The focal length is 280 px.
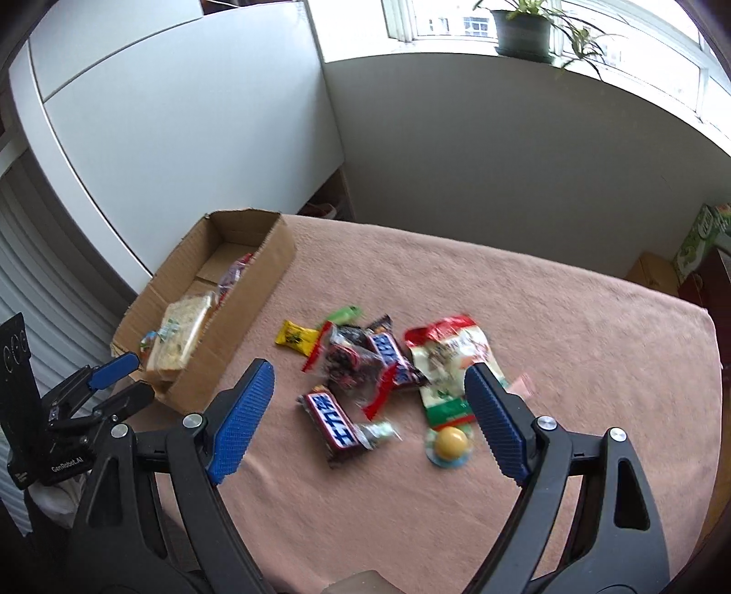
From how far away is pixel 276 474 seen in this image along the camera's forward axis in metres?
0.197

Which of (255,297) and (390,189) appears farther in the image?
(390,189)

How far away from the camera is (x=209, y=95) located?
0.342 meters

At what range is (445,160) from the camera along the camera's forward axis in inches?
25.78

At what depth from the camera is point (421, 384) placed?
223 millimetres

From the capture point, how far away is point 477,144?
58.0 cm

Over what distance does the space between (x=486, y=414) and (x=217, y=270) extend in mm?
394

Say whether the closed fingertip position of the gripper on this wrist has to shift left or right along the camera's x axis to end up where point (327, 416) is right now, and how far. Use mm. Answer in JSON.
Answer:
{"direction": "left", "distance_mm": 32}

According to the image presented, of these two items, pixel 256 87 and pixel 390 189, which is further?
pixel 390 189

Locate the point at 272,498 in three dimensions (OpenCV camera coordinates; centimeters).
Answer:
(-8.0, 17.9, 18.3)

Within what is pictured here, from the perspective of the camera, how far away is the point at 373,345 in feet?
0.812

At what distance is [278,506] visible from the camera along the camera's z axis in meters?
0.178

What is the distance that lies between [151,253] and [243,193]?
218 millimetres

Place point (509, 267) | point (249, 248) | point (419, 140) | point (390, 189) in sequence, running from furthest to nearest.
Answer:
point (390, 189) → point (419, 140) → point (249, 248) → point (509, 267)

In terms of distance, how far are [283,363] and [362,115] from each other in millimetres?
654

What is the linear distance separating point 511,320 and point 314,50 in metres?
0.736

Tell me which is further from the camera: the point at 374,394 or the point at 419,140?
the point at 419,140

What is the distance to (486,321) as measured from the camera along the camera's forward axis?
25.6 cm

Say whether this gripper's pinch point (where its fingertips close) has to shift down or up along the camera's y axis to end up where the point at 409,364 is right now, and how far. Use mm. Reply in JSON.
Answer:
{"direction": "down", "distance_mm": 26}

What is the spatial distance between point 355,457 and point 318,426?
0.040 m

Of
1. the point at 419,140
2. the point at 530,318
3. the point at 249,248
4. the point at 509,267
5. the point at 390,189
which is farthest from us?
the point at 390,189

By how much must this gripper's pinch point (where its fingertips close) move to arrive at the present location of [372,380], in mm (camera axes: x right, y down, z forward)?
(4, 37, 91)

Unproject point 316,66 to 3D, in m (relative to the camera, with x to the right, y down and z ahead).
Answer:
(-0.126, -0.568, 0.541)

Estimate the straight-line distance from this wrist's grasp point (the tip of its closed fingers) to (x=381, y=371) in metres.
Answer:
0.097

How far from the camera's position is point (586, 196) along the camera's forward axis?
1.721 feet

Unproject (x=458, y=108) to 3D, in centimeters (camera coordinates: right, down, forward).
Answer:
(21.2, -41.9, 52.9)

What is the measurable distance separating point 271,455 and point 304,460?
32mm
